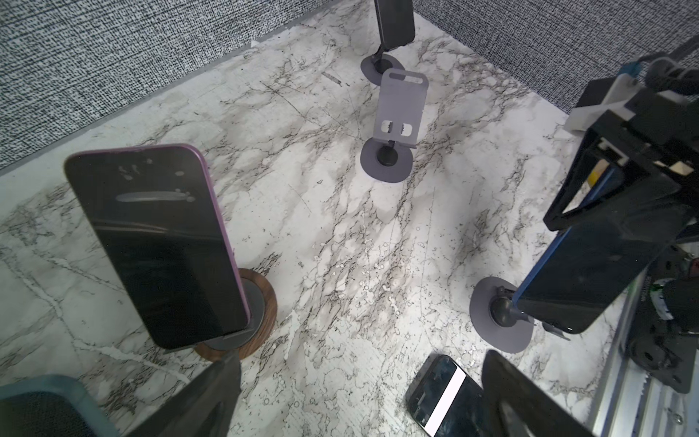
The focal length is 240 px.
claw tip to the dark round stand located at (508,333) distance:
28.4 cm
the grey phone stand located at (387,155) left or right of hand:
Right
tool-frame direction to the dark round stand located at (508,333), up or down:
Down
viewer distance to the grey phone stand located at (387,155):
37.0 cm
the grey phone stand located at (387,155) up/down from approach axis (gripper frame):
0.5 cm up
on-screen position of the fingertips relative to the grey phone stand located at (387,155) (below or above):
Below
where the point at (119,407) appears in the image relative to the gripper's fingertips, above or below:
Below
